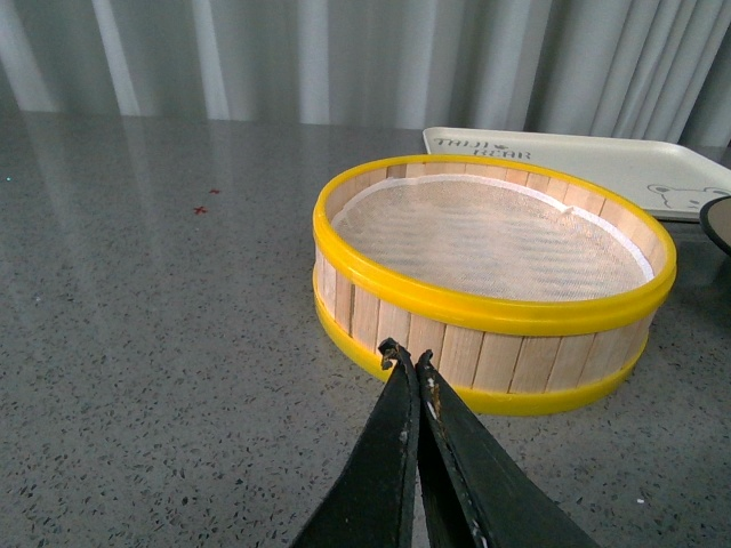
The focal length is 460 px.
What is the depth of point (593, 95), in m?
0.68
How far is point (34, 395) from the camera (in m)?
0.23
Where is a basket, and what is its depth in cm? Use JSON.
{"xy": [516, 356], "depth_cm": 21.4}
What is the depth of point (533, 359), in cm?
21.4
